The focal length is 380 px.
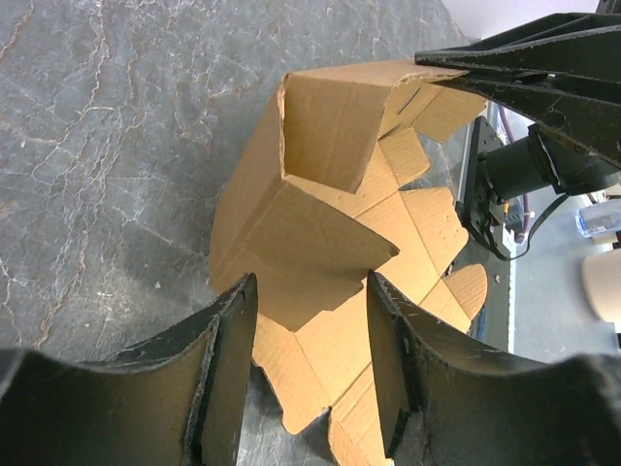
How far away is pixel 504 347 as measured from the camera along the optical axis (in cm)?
38.9

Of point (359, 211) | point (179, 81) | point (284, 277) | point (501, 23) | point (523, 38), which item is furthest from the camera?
point (501, 23)

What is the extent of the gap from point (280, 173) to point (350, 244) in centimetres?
3.7

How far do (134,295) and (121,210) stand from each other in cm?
4.1

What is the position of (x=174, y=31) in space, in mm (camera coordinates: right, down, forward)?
(-87, -123, 229)

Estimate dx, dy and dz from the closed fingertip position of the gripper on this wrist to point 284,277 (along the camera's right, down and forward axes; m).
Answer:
(-0.011, -0.001, 0.012)

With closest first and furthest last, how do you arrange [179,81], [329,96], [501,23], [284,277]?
[329,96] < [284,277] < [179,81] < [501,23]

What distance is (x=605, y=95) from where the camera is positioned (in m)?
0.146

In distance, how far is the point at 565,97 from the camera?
0.158 m

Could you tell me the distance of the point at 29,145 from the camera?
0.163 metres

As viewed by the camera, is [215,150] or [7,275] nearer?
[7,275]

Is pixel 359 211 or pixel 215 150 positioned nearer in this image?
pixel 215 150

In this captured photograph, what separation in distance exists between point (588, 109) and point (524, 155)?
11.57 inches

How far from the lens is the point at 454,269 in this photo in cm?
36.8

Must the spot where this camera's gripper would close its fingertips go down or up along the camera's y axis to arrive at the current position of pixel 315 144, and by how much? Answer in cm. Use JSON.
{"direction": "up", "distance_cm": 5.4}

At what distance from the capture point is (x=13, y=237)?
0.495 feet

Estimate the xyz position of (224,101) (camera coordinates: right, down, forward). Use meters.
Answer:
(-0.058, -0.084, 0.241)

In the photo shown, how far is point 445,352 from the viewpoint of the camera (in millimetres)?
74

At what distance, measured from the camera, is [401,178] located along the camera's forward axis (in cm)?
32.3

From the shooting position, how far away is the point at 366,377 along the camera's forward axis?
0.246m

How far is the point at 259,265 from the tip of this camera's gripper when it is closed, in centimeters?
2.4

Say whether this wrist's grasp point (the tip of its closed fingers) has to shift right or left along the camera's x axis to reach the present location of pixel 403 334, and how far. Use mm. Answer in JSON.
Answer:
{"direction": "right", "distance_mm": 23}

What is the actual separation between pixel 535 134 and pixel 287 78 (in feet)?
1.176

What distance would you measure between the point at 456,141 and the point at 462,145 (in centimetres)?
1.4

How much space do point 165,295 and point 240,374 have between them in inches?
3.50

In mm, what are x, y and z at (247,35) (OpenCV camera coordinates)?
(-49, -142, 271)
